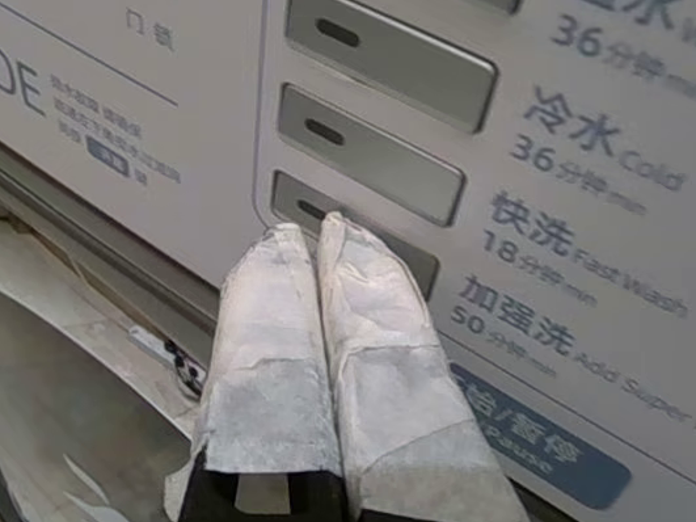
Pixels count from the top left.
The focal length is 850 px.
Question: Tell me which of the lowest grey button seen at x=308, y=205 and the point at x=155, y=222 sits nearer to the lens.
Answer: The lowest grey button seen at x=308, y=205

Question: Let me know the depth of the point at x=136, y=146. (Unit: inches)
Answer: 5.8 in

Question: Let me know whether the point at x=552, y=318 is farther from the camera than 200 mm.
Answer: No

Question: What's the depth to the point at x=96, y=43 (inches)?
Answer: 5.5 in

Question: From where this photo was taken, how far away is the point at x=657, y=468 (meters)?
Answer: 0.120 m

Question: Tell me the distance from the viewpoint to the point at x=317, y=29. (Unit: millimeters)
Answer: 112 mm

